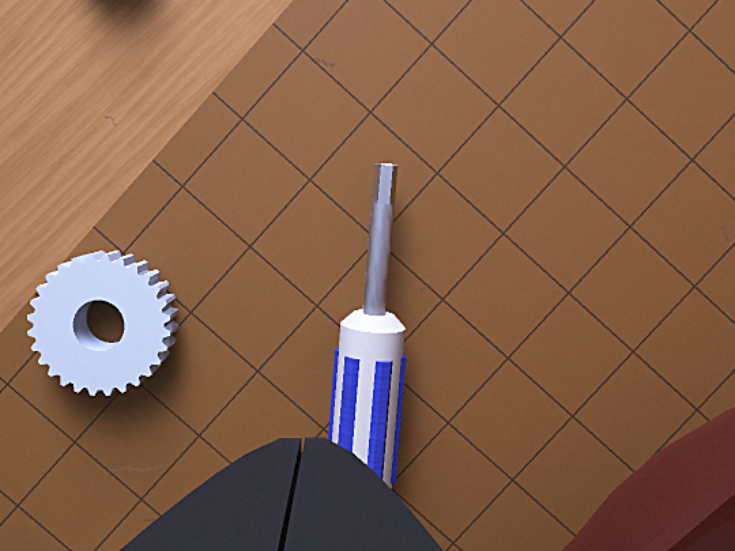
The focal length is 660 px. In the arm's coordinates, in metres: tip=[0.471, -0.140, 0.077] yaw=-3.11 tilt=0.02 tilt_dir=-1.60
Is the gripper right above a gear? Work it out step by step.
Gear: pixel (72, 331)
Where the gripper would land: (308, 419)
Offset right in the picture ≈ -0.059 m
Offset up in the picture ≈ 0.027 m
Picture right, in the arm's axes = (cos(yaw), sin(yaw)) = (cos(-3.11), sin(-3.11)) = (-1.000, -0.032)
Picture up, in the arm's axes = (-sin(yaw), cos(yaw)) = (0.032, -1.000)
Move = offset right × picture right + offset up × picture up = -0.059 × (-1.000, -0.032) + 0.027 × (0.032, -1.000) = (0.060, -0.025) m
Target = tip + move = (0.471, -0.140) + (0.060, -0.025) = (0.531, -0.165) m
Distance to move = √(0.060² + (-0.025)²) = 0.065 m
Lined up (within 0.02 m)? 0.065 ≥ 0.02, so no
